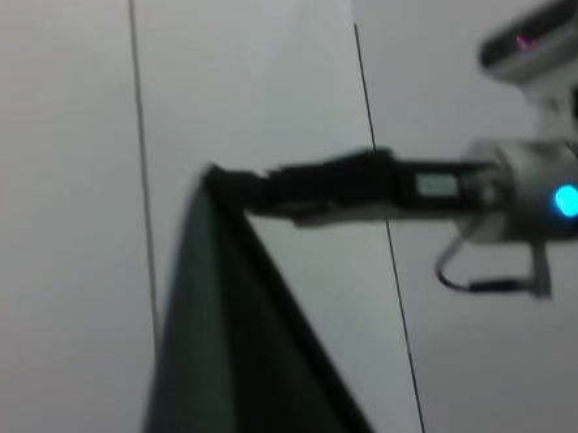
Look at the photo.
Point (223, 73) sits 31.1 in from the camera.
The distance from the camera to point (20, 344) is 21.8 in.
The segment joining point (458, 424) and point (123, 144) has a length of 18.6 in.
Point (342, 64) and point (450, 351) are 13.9 in apart.
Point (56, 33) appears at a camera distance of 26.1 in.
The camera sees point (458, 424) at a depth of 33.9 in.
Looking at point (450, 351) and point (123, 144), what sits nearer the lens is point (123, 144).
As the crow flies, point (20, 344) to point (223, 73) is 13.9 in.
